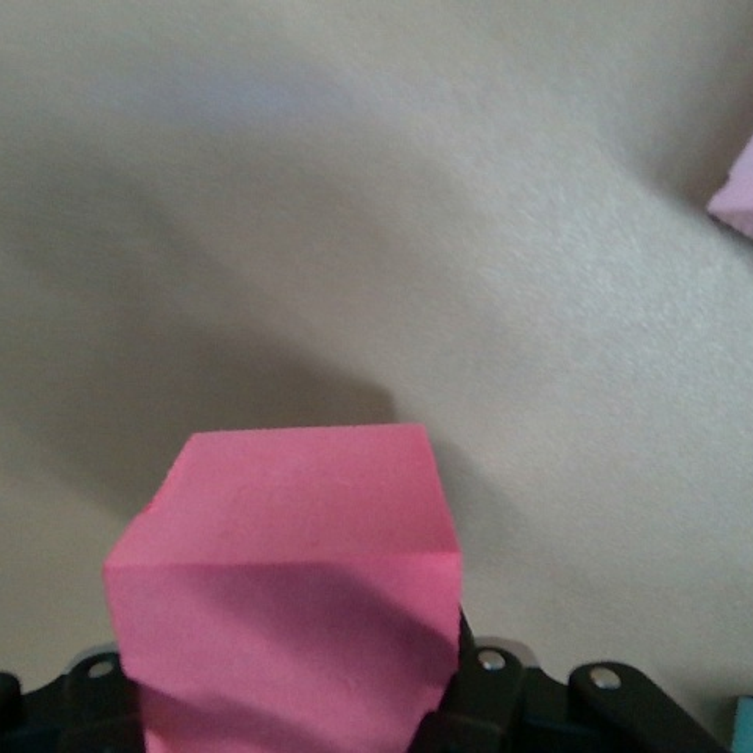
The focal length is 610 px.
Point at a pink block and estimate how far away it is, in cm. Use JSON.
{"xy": [284, 579], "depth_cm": 9.8}
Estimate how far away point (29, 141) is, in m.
0.165
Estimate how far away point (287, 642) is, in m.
0.101
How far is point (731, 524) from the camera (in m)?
0.177
